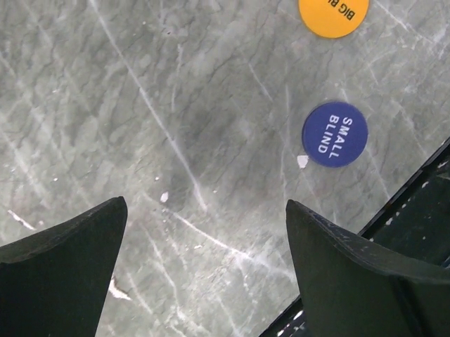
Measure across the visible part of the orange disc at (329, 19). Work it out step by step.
Physical size: about 4.3 cm
Edge pixels: (301, 19), (363, 19)
Size in the image = 363 - 301 = 62 px
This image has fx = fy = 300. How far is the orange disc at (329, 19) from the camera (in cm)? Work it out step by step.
Depth = focal length * physical size / size in the image = 300 * 4.3 / 62 = 20.8 cm
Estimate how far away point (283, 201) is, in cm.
23.0
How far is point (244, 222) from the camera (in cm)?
23.3
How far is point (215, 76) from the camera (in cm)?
21.4
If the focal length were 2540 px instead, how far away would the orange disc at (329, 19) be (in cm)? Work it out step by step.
Depth = focal length * physical size / size in the image = 2540 * 4.3 / 62 = 176.2 cm
